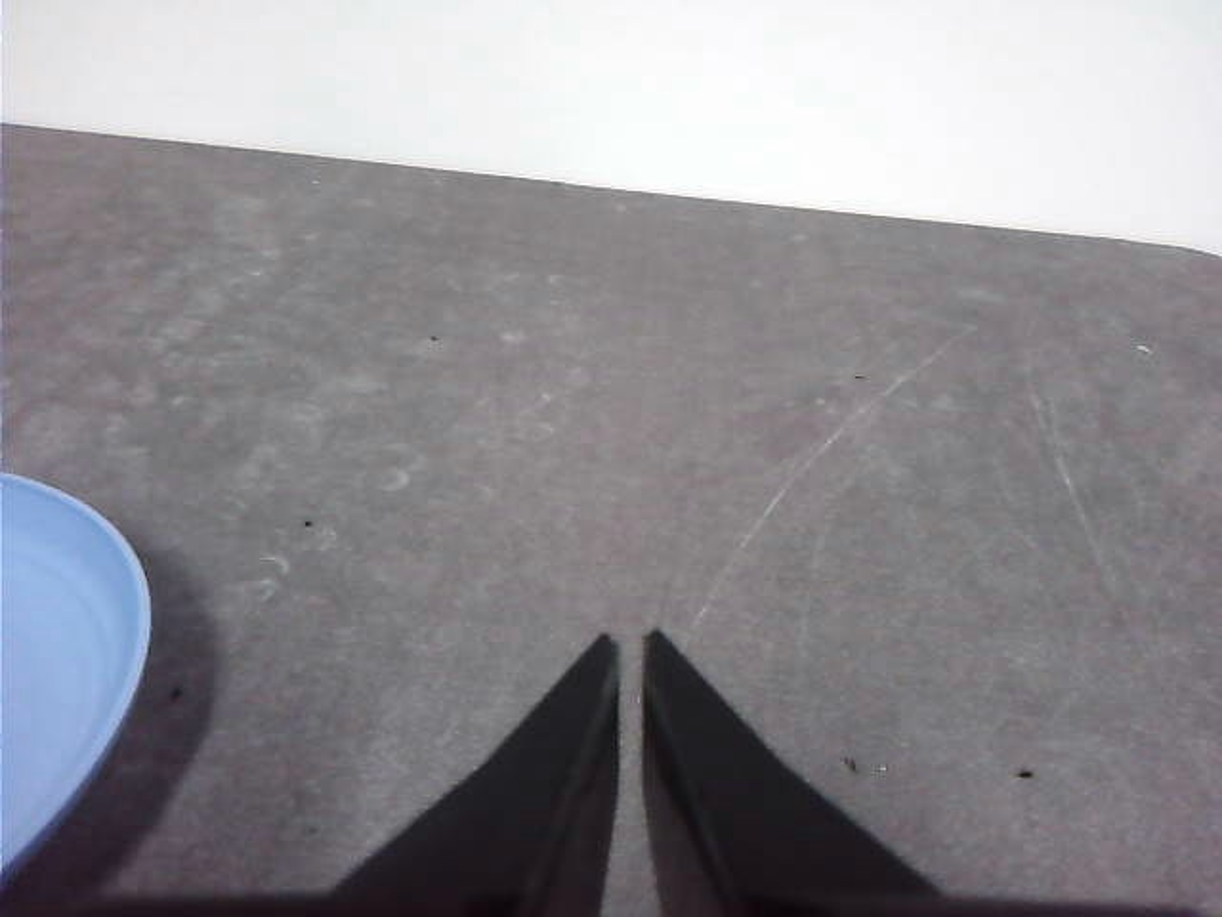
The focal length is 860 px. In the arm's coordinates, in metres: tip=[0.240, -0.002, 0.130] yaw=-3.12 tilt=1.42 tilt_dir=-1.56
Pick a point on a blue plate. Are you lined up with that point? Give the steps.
Blue plate: pixel (73, 591)
Where the gripper would land if it went straight down: below the picture
Error right in the picture ≈ -0.164 m
Error up in the picture ≈ 0.117 m
Picture right, in the arm's axes = (cos(yaw), sin(yaw)) = (cos(-3.12), sin(-3.12)) = (-1.000, -0.022)
Picture up, in the arm's axes = (-sin(yaw), cos(yaw)) = (0.022, -1.000)
Move = error right · picture right + error up · picture up = -0.164 · (-1.000, -0.022) + 0.117 · (0.022, -1.000) = (0.167, -0.113) m
Target = tip + move = (0.240, -0.002) + (0.167, -0.113) = (0.407, -0.115) m
Length of the move = √(0.167² + (-0.113)²) = 0.202 m
Lined up (within 0.02 m)? 0.202 ≥ 0.02, so no
